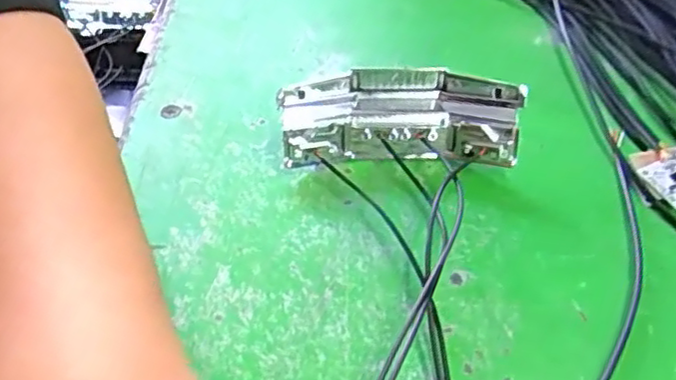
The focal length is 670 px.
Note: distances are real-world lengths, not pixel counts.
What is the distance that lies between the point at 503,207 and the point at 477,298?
1.79 inches

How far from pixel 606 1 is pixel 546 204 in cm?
16.3

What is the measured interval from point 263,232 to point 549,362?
0.12 meters

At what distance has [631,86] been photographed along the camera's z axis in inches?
12.66

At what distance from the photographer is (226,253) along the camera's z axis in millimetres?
254

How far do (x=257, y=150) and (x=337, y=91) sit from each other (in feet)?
0.14

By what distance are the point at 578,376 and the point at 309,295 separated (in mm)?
95

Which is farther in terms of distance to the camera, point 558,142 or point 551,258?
point 558,142

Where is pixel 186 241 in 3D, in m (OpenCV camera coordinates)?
(-0.059, 0.020, 0.259)

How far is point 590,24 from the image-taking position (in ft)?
1.17

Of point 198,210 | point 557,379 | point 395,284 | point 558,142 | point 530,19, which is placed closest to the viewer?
point 557,379

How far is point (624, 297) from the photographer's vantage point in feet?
0.79

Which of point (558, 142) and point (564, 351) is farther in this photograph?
point (558, 142)

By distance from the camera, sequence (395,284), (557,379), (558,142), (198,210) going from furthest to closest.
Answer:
(558,142) → (198,210) → (395,284) → (557,379)

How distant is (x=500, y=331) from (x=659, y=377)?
0.171 feet

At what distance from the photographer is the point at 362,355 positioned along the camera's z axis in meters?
0.22

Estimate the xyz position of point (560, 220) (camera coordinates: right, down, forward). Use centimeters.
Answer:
(8.8, 1.2, 26.2)

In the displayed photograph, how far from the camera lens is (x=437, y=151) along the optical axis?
280 mm

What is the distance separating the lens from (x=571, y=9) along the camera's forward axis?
1.203 feet

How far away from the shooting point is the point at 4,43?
0.695 feet

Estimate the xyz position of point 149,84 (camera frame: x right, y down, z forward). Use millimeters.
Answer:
(-92, -51, 323)

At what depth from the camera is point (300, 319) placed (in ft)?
0.77

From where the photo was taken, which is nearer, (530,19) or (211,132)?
(211,132)
